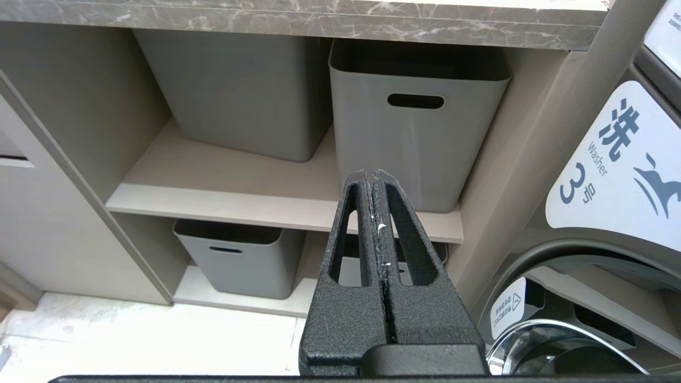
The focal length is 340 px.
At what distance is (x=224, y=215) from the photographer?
27.48 inches

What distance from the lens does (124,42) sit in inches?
28.59

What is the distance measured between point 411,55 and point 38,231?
0.907 m

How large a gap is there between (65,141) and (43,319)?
0.725m

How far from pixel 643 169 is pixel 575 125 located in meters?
0.174

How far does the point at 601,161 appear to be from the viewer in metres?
0.284

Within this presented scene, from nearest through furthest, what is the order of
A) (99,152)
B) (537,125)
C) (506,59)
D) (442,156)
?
(537,125) < (506,59) < (442,156) < (99,152)

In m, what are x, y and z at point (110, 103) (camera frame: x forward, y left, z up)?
(0.704, 0.472, 0.178)

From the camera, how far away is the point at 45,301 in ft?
3.413

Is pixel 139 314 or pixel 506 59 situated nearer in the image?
pixel 506 59

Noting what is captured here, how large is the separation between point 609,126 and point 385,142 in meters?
0.325

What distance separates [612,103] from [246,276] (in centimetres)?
84.4

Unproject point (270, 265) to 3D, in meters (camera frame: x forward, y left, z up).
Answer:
(0.849, 0.174, -0.183)

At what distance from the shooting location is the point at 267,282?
3.044ft

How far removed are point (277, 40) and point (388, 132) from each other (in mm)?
239

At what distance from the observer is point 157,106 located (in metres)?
0.855

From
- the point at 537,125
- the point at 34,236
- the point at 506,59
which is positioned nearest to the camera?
the point at 537,125

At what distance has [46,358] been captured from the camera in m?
0.932

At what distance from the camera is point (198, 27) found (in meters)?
0.364

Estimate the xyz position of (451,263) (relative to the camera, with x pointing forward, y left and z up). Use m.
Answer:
(0.726, -0.232, -0.151)

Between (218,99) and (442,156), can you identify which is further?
(218,99)

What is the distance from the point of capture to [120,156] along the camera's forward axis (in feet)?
2.440

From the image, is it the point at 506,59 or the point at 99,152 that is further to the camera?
the point at 99,152
